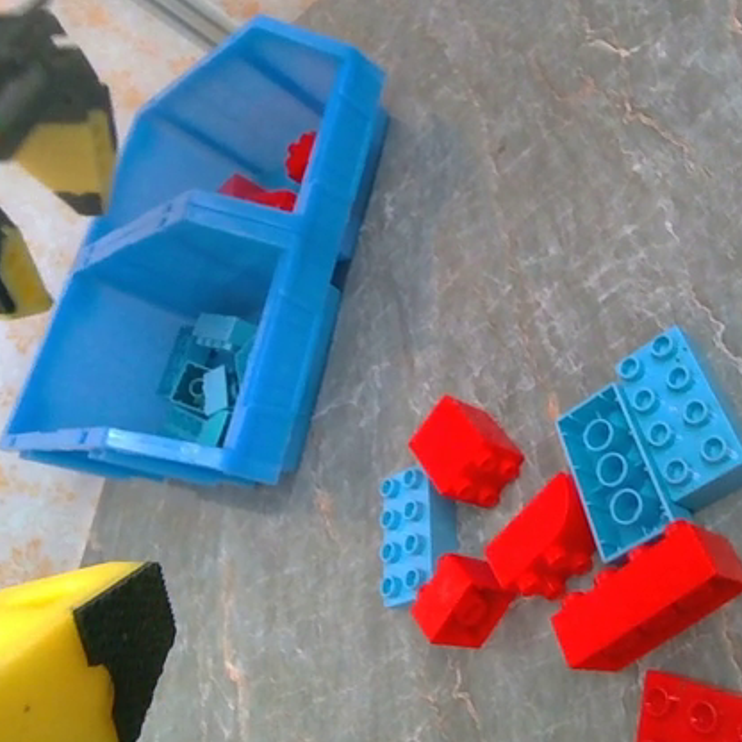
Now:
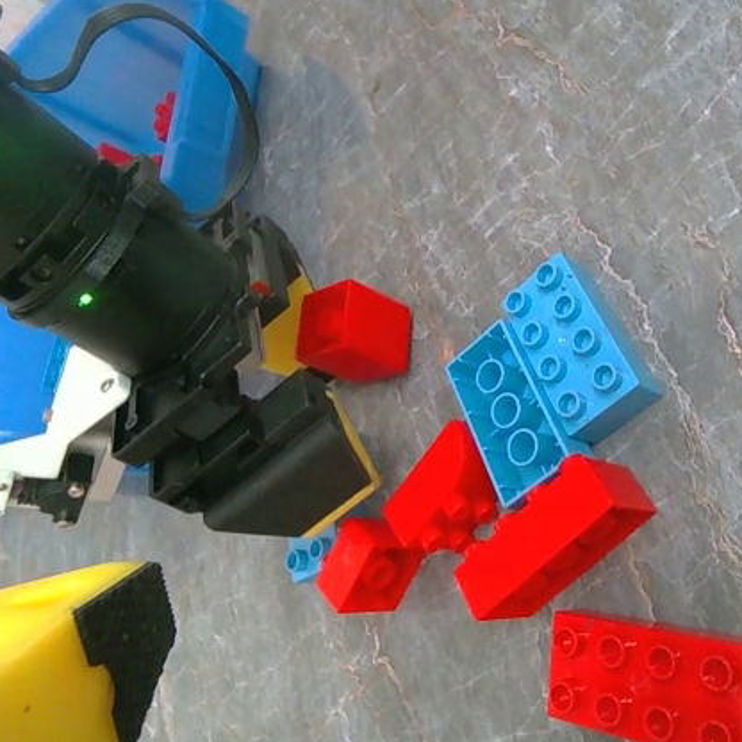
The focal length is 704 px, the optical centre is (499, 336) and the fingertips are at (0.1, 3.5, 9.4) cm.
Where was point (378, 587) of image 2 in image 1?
[467, 623]
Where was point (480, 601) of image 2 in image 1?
[574, 651]
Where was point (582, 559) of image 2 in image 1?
[676, 622]
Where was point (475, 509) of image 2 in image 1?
[572, 560]
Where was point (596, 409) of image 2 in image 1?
[703, 479]
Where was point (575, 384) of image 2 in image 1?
[683, 453]
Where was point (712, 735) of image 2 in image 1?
out of view
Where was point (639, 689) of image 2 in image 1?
out of view
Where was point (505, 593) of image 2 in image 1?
[600, 645]
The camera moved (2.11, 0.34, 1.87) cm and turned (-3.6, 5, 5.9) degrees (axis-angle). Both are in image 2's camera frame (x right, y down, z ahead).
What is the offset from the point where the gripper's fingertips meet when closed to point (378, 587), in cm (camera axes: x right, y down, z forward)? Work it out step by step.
In image 1: (467, 623)
Lens distortion: small
Without the rotation = (467, 623) rotated by (3.6, -5, -5.9) degrees = (434, 579)
Shift in x = 434 - 378 = 56 px
Pixels from centre = 434 - 499 = -65 px
Depth = (focal length × move right - pixels from centre × move ahead) / shift = (704 × 2.11 - (-65) × 1.87) / 56 = (1485.44 - (-121.55)) / 56 = 1606.99 / 56 = 28.7 cm
Right of the camera = (x - centre x) × depth / focal length = (378 - 499) × 28.7 / 704 = -4.9 cm
Down from the camera = (y - centre y) × depth / focal length = (587 - 336) × 28.7 / 704 = 10.2 cm
From the fingertips = (right, down, depth) - fingertips = (-4.9, 10.2, 28.7) - (0.1, 3.5, 9.4) = (-5.0, 6.7, 19.3) cm
Would the fingertips close on that exact spot? no
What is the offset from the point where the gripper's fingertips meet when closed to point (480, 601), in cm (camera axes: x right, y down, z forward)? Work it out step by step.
In image 1: (574, 651)
Lens distortion: small
Without the rotation = (574, 651) rotated by (3.6, -5, -5.9) degrees = (540, 591)
Shift in x = 540 - 480 = 60 px
Pixels from centre = 540 - 499 = 41 px
Depth = (focal length × move right - pixels from centre × move ahead) / shift = (704 × 2.11 - 41 × 1.87) / 60 = (1485.44 - 76.67) / 60 = 1408.77 / 60 = 23.5 cm
Right of the camera = (x - centre x) × depth / focal length = (480 - 499) × 23.5 / 704 = -0.6 cm
Down from the camera = (y - centre y) × depth / focal length = (601 - 336) × 23.5 / 704 = 8.8 cm
From the fingertips = (right, down, depth) - fingertips = (-0.6, 8.8, 23.5) - (0.1, 3.5, 9.4) = (-0.7, 5.3, 14.1) cm
Would the fingertips close on that exact spot? no
